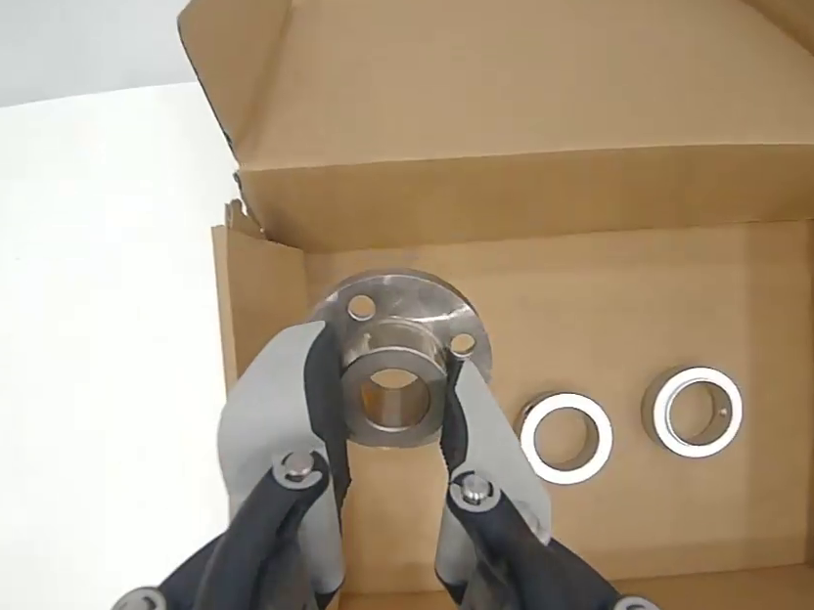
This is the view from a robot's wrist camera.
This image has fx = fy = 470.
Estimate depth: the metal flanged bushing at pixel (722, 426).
About 0.252 m

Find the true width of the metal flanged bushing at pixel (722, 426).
About 0.054 m

